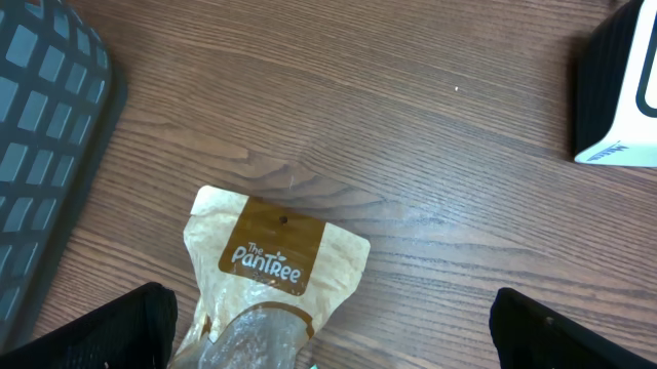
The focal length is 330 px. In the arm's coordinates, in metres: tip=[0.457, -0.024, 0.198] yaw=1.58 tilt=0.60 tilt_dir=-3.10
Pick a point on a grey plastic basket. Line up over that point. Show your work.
Grey plastic basket: at (41, 154)
Spot straight below the gripper: (333, 258)
Gap right in the image ≈ -0.208 m
Gap up in the image ≈ 0.074 m
Image right, in the arm's axes = (cos(yaw), sin(yaw)) = (cos(1.58), sin(1.58)) = (-0.009, 1.000)
Image up, in the arm's axes = (-sin(yaw), cos(yaw)) = (-1.000, -0.009)
Move = gap right × image right + gap up × image up = -0.208 × (-0.009, 1.000) + 0.074 × (-1.000, -0.009) = (-0.072, -0.209) m
Target = tip + move = (0.457, -0.024) + (-0.072, -0.209) = (0.385, -0.233) m
Distance to move = √((-0.072)² + (-0.209)²) = 0.221 m
Lined up to begin with (within 0.02 m)? 0.221 ≥ 0.02, so no
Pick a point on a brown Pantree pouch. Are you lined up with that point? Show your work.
Brown Pantree pouch: at (272, 271)
Spot straight below the gripper: (333, 258)
Gap right in the image ≈ -0.046 m
Gap up in the image ≈ -0.009 m
Image right, in the arm's axes = (cos(yaw), sin(yaw)) = (cos(1.58), sin(1.58)) = (-0.009, 1.000)
Image up, in the arm's axes = (-sin(yaw), cos(yaw)) = (-1.000, -0.009)
Move = gap right × image right + gap up × image up = -0.046 × (-0.009, 1.000) + (-0.009) × (-1.000, -0.009) = (0.009, -0.046) m
Target = tip + move = (0.457, -0.024) + (0.009, -0.046) = (0.466, -0.070) m
Distance to move = √(0.009² + (-0.046)²) = 0.047 m
Lined up (within 0.02 m)? 0.047 ≥ 0.02, so no
